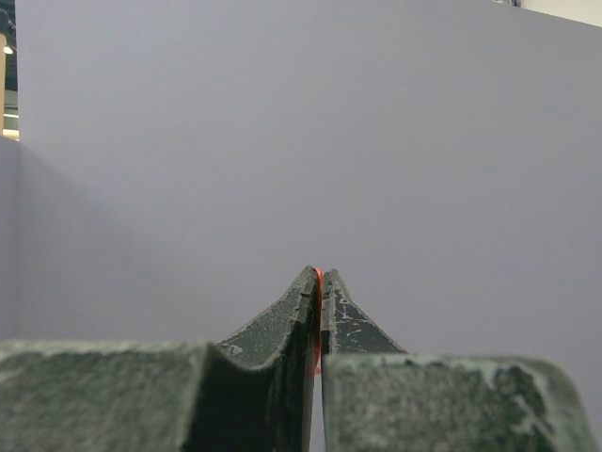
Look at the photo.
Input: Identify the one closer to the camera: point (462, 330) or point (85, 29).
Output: point (85, 29)
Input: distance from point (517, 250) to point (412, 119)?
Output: 31.7 cm
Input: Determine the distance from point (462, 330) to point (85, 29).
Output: 77.2 cm
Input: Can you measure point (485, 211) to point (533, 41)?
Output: 31.2 cm
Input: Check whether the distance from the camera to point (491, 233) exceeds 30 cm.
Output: yes
